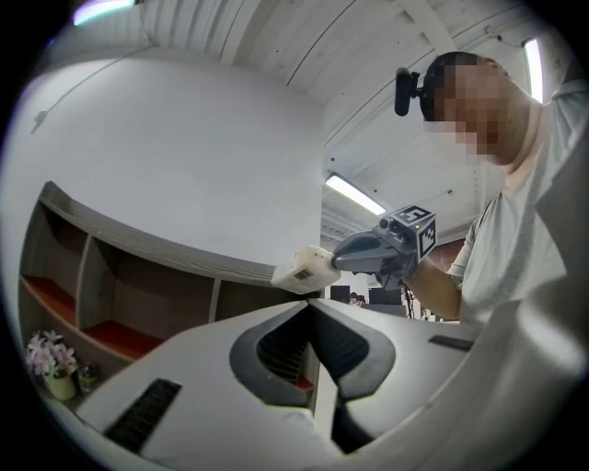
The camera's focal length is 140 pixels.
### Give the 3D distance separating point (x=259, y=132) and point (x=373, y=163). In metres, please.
About 1.752 metres.

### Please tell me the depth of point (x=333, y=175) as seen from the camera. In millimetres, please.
I'd estimate 1497 millimetres.

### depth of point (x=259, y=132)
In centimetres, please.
It's roughly 57.6 centimetres from the lens.

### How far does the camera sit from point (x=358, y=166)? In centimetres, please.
About 182.1 centimetres from the camera.

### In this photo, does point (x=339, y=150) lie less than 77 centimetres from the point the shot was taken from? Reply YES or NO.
NO

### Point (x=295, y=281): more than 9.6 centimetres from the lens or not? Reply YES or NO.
YES

